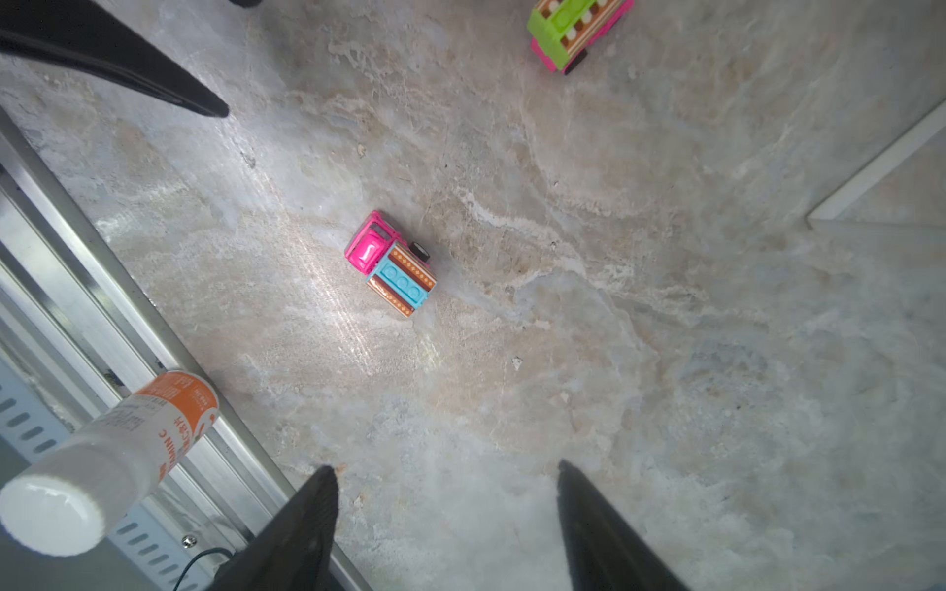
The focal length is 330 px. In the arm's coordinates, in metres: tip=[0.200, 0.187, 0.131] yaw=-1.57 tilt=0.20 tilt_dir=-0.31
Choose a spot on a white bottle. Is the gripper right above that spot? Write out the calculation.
White bottle: pixel (102, 461)
Where the gripper would land: (432, 324)
Gap right in the image ≈ -0.152 m
Gap up in the image ≈ -0.034 m
Image right, in the arm's axes = (cos(yaw), sin(yaw)) = (cos(-1.57), sin(-1.57)) = (0.001, -1.000)
Image up, in the arm's axes = (-sin(yaw), cos(yaw)) = (1.000, 0.001)
Move = gap right × image right + gap up × image up = -0.152 × (0.001, -1.000) + (-0.034) × (1.000, 0.001) = (-0.034, 0.152) m
New position = tip + move = (0.200, 0.187) + (-0.034, 0.152) = (0.166, 0.339) m
Distance to move = √((-0.034)² + 0.152²) = 0.156 m
Lined up (within 0.02 m)? 0.156 ≥ 0.02, so no
